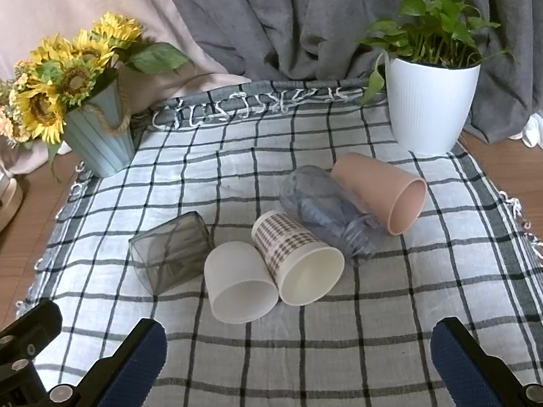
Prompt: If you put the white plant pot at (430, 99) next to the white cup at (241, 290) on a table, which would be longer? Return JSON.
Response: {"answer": "white plant pot"}

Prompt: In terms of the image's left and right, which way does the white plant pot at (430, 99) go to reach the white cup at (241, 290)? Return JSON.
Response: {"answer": "left"}

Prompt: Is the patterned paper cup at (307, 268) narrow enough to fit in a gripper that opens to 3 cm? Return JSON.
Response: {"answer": false}

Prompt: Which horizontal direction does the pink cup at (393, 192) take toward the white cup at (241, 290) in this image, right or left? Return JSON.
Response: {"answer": "left"}

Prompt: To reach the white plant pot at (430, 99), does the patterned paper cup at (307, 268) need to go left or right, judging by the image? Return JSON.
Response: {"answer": "right"}

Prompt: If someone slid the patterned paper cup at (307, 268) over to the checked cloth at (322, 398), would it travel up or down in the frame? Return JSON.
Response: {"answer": "down"}

